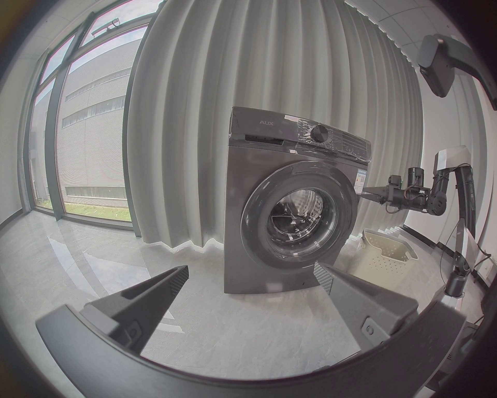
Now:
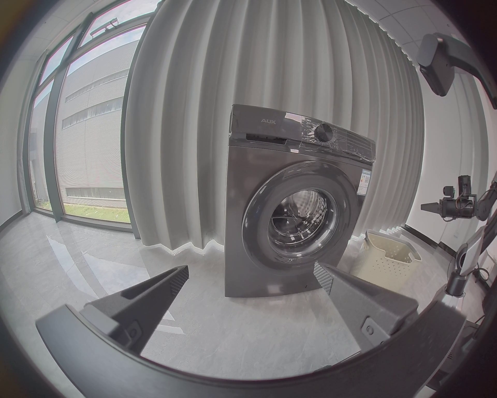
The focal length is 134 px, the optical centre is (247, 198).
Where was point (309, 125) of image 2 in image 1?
[306, 127]
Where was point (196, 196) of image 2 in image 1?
[196, 194]
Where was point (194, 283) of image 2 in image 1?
[193, 279]
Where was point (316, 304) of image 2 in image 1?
[314, 301]
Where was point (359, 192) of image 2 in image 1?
[356, 191]
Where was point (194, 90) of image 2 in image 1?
[195, 91]
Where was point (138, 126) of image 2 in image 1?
[140, 126]
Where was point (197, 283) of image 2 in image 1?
[196, 280]
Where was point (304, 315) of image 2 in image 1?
[302, 311]
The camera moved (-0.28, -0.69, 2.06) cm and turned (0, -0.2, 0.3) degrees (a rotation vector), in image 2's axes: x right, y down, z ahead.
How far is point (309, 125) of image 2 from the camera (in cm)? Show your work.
In image 1: (306, 127)
Lens distortion: too large to triangulate
Depth ≈ 36.3 cm
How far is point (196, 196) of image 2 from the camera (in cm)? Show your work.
In image 1: (196, 194)
Lens distortion: small
With the camera's turn undone = (196, 194) rotated by (0, 0.2, -0.3) degrees = (197, 194)
Disparity in y = 194 - 196 = -2 px, too small to triangulate
Depth ≈ 78.5 cm
